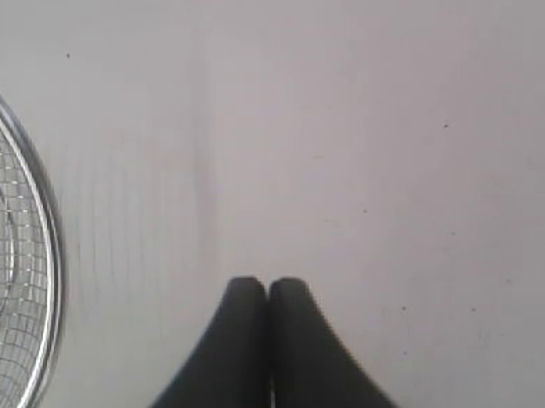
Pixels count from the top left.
Query: How much distance separates the camera from the surface at (411,339)?
Result: Estimated at 285 millimeters.
Query: Quick one: depth of the surface at (403,274)?
Result: It's about 283 millimeters away.
Query: Work out how far the surface at (382,44) is from the camera's viewpoint.
Result: 275 millimeters, roughly.
